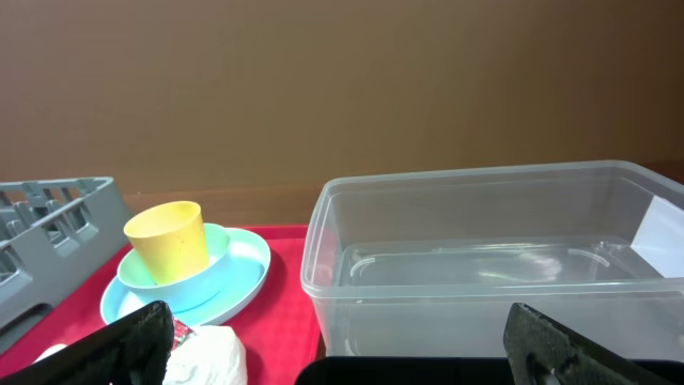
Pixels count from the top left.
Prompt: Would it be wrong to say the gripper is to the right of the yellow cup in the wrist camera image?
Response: No

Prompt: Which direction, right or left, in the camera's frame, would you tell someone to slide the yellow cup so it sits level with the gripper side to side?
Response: Right

